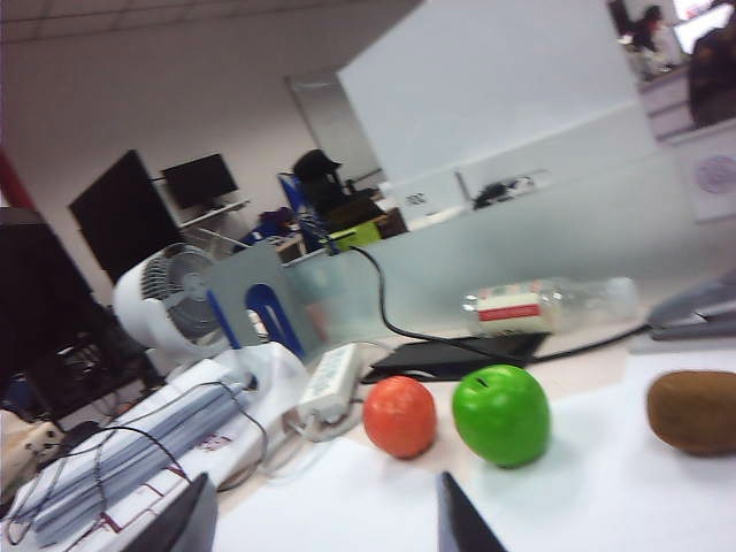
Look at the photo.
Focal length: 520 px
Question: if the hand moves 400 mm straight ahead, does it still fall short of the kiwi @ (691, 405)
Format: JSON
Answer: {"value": false}

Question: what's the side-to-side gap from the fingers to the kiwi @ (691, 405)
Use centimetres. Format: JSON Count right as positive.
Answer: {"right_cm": 21.5}

